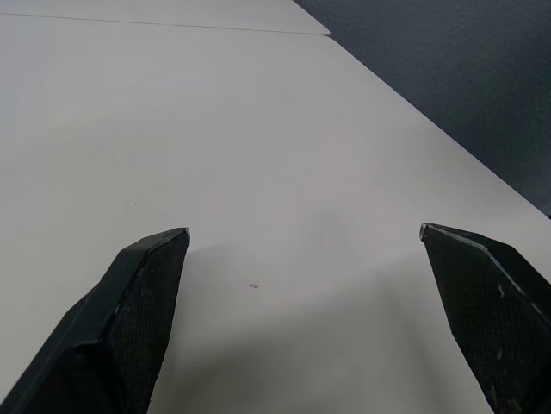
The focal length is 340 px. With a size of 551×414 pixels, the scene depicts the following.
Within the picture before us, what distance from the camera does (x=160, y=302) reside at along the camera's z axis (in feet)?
0.256

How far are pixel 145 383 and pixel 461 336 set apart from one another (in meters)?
0.072

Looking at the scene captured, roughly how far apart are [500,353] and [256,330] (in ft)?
0.213

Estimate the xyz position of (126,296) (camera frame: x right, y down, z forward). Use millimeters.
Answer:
(-27, 17, 63)

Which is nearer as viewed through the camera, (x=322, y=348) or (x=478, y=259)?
(x=478, y=259)

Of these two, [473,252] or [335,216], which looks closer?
[473,252]

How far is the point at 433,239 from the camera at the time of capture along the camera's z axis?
9.5cm

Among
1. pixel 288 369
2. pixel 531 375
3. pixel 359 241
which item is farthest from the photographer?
pixel 359 241

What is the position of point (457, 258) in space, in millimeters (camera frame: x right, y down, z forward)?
(46, 13, 83)

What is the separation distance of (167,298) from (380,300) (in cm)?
7.8

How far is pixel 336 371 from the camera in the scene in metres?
0.104

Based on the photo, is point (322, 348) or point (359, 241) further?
point (359, 241)

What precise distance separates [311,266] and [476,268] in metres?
0.063

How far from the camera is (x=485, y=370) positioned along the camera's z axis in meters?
0.070

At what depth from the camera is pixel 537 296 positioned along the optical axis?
6.1 cm

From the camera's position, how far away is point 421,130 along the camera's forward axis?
9.68 inches

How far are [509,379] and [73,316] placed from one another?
8.2 centimetres

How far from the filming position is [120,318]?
0.200ft

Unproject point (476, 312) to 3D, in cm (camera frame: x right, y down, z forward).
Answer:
(4.5, 2.3, 7.4)

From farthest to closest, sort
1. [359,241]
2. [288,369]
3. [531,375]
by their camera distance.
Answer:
[359,241] > [288,369] > [531,375]

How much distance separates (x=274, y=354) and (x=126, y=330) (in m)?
0.051

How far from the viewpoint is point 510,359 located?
0.209 feet

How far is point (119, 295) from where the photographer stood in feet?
0.205
